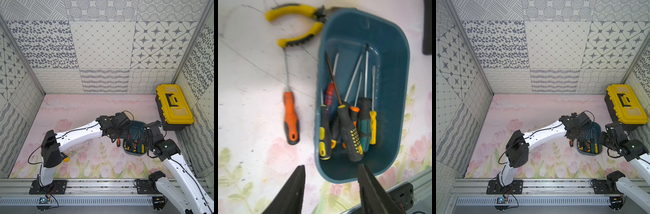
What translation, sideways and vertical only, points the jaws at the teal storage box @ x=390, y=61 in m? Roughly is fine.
right by 0.12, up by 0.05
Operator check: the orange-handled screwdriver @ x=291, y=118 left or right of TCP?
left
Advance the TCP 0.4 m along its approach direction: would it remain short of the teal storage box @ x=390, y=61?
no
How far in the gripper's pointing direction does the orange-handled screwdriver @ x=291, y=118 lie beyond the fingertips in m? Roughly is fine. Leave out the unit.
0.11
